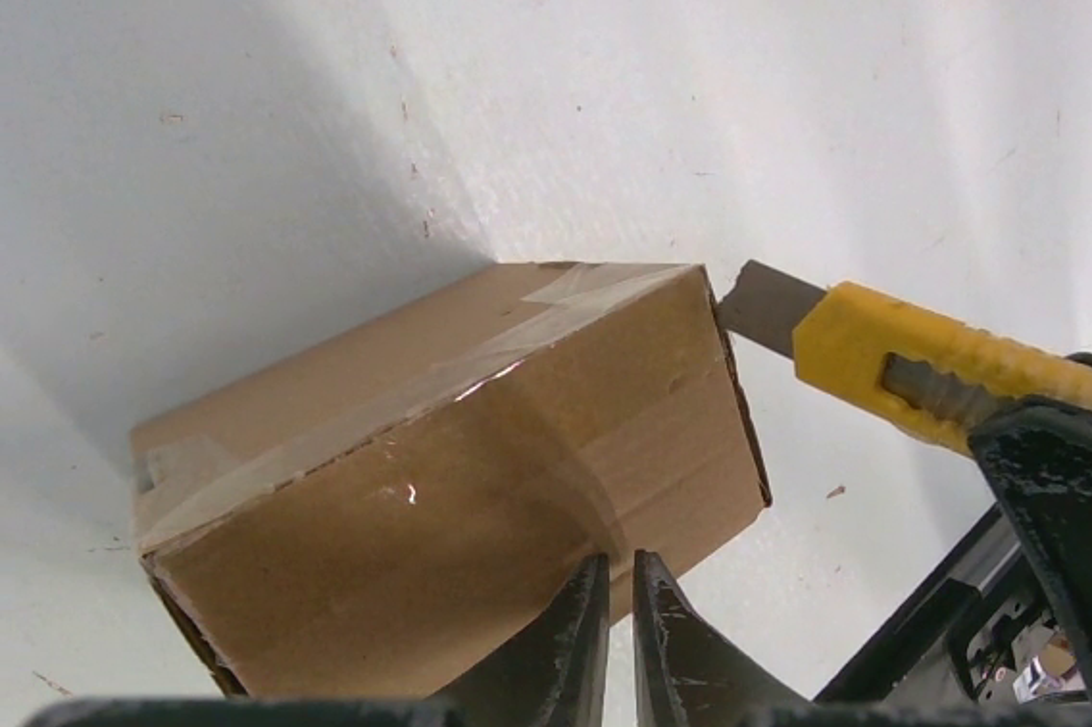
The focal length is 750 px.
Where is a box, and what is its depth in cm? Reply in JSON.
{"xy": [366, 512], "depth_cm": 12.3}
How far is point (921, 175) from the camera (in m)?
0.328
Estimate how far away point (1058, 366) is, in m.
0.116
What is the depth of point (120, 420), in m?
0.188
